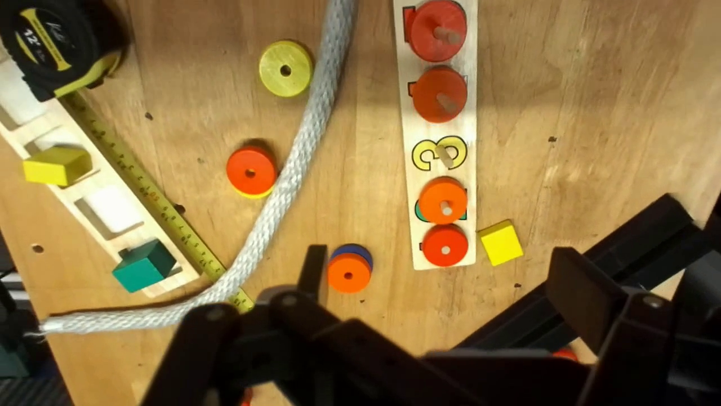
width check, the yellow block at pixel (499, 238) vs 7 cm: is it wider nope
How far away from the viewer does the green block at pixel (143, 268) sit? 32.5 cm
